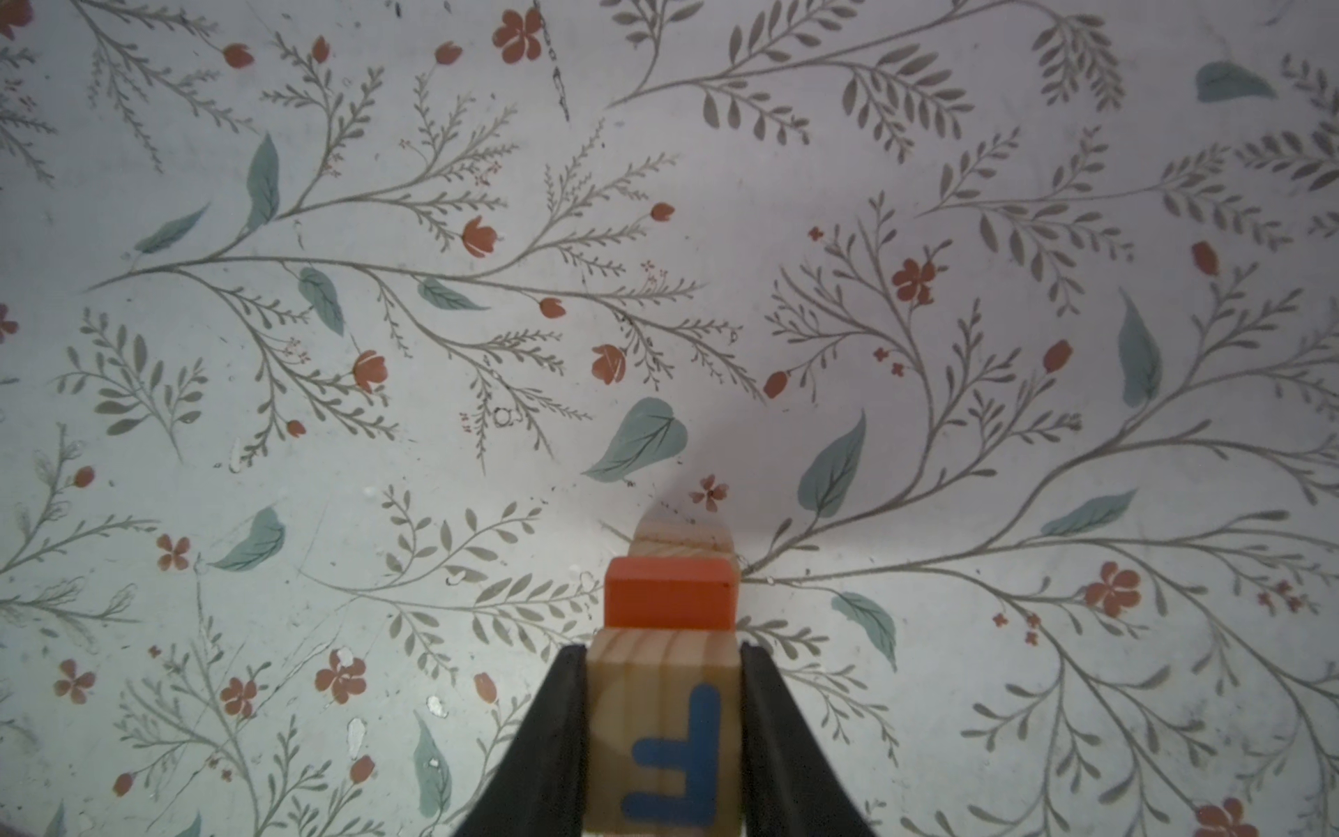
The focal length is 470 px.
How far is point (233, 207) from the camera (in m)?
0.15
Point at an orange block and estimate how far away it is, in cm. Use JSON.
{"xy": [671, 594], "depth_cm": 10.4}
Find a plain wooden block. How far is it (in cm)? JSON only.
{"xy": [662, 678], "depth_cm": 8.4}
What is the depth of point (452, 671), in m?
0.15
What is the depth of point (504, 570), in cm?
15.0
